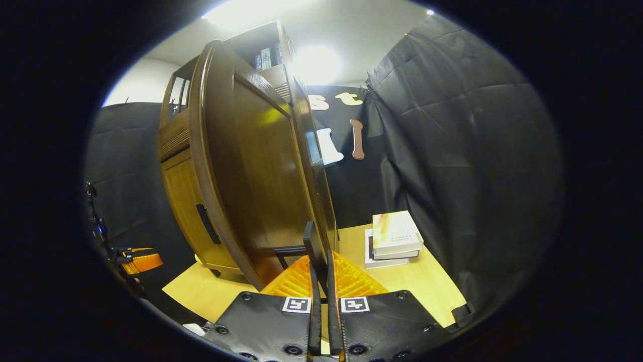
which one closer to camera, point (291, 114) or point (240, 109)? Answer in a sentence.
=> Of point (291, 114) and point (240, 109), the shallower in depth is point (240, 109).
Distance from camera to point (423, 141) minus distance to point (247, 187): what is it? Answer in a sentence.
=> With point (247, 187) set to zero depth, point (423, 141) sits at 24.1 inches.
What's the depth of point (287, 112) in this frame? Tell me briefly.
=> By my estimate, point (287, 112) is 10.4 inches from the camera.
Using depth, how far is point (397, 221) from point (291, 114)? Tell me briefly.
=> Point (397, 221) and point (291, 114) sit about 23.1 inches from each other.
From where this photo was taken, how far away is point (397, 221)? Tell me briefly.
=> In camera coordinates, point (397, 221) has a depth of 23.6 inches.
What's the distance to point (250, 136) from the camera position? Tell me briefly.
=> The range from the camera to point (250, 136) is 6.1 inches.
